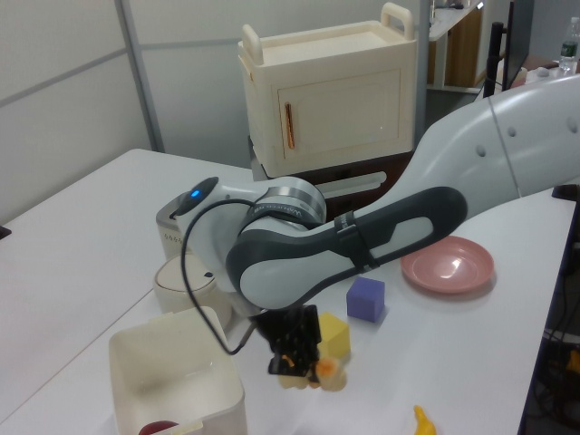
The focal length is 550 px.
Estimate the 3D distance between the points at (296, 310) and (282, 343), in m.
0.052
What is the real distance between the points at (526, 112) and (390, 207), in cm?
15.4
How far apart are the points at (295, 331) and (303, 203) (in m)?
0.239
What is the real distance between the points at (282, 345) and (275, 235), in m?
0.246
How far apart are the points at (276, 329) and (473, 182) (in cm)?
33.8
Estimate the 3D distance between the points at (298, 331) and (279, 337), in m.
0.052
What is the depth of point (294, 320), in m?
0.749
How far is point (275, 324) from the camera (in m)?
0.738
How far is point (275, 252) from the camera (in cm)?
56.1
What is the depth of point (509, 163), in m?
0.528
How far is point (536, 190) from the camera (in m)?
0.554
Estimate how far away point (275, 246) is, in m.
0.561
